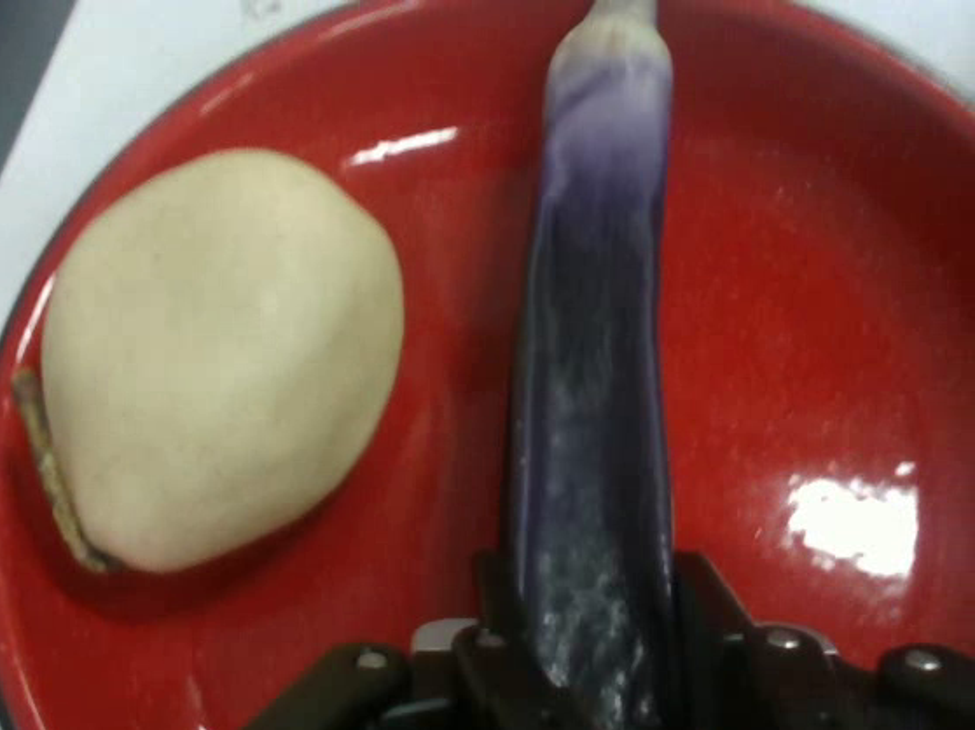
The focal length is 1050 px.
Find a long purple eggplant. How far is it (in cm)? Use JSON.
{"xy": [593, 420], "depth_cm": 18.7}
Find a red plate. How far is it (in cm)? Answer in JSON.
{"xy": [799, 262], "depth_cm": 25.9}
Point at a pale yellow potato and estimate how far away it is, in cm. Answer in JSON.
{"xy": [215, 358], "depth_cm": 20.0}
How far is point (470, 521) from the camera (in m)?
0.245
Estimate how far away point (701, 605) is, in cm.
15.9
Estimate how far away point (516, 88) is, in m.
0.276
